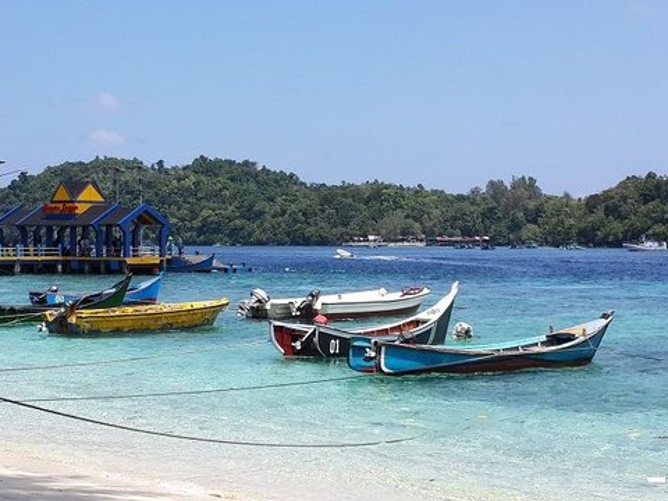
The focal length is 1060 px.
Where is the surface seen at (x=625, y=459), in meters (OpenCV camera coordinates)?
(4.17, 3.00, 15.31)

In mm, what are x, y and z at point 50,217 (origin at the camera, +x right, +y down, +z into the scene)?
(-19335, -2233, 71909)

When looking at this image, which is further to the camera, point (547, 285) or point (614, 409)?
point (547, 285)

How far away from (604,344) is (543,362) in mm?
7705

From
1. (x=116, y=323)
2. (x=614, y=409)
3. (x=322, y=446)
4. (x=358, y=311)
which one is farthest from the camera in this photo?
(x=358, y=311)

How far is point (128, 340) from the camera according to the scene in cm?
3042

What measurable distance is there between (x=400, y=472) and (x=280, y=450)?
215cm

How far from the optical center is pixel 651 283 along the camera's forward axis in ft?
245

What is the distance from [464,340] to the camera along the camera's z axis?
104 feet

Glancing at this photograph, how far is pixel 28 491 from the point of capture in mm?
10812

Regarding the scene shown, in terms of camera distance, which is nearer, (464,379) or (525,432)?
(525,432)

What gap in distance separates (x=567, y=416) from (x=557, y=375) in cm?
487

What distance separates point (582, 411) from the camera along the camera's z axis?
63.9ft

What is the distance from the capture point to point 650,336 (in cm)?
3469

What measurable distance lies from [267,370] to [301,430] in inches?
281

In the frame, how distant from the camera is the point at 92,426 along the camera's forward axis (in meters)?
17.1

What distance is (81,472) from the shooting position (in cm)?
1306

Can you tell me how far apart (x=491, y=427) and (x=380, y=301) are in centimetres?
2145

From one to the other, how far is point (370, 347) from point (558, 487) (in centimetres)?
889

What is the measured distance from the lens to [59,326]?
30.9 metres

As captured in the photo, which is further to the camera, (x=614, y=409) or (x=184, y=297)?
(x=184, y=297)

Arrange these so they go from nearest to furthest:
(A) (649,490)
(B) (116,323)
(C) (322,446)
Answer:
(A) (649,490) → (C) (322,446) → (B) (116,323)

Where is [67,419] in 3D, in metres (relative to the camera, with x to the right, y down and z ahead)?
(-4.49, 2.85, 17.77)
